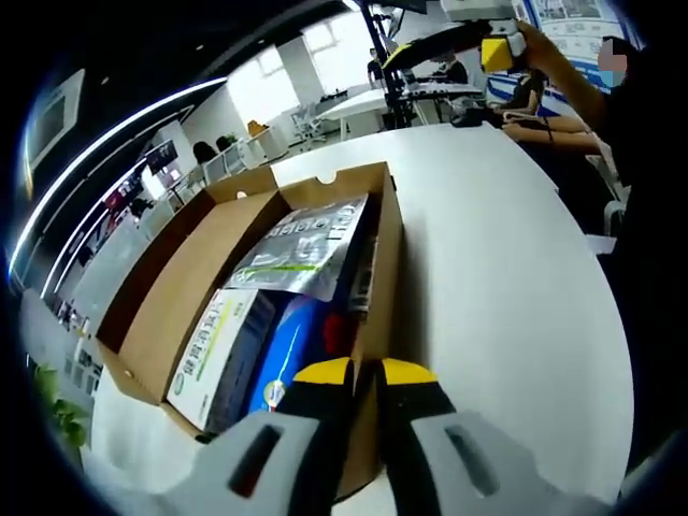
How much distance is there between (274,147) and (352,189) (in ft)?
14.312

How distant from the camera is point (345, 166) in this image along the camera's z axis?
0.524 meters

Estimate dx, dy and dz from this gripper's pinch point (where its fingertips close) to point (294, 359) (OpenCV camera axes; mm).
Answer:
(-44, 19, 20)

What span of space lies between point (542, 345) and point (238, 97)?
17.872 ft

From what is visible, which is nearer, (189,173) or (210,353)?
(210,353)

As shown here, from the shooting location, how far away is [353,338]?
0.202 meters

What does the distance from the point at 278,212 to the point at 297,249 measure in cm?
11.8

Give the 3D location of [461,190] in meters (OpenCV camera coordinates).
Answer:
(0.158, -0.109, 0.313)

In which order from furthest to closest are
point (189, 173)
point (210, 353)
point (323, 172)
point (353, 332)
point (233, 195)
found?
point (189, 173), point (323, 172), point (233, 195), point (353, 332), point (210, 353)

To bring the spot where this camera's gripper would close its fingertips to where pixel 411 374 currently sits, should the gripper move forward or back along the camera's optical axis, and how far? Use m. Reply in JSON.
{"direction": "back", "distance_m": 0.034}

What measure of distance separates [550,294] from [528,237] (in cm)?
8.3

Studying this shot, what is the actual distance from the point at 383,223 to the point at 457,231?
0.123 metres

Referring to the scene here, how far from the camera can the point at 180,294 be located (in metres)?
0.181

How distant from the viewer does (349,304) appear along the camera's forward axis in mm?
197

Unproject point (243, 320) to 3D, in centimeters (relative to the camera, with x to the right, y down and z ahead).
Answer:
(-8.3, 4.3, 14.1)

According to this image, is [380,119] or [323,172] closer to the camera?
[323,172]

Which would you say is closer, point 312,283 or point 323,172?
point 312,283

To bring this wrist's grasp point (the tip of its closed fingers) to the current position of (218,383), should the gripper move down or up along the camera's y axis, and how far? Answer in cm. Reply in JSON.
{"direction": "down", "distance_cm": 2.9}

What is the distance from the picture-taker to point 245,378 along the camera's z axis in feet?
0.423

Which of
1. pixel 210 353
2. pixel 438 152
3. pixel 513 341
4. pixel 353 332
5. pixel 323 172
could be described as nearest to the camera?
pixel 210 353

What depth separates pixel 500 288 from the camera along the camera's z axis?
18.9 centimetres

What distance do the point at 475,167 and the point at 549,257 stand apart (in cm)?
23.7

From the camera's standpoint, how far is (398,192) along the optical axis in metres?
0.359

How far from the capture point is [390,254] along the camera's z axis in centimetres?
20.4

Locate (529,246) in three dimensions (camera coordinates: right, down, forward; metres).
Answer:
(0.195, -0.016, 0.206)

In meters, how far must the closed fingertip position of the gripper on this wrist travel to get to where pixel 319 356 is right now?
0.054

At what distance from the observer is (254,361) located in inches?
5.54
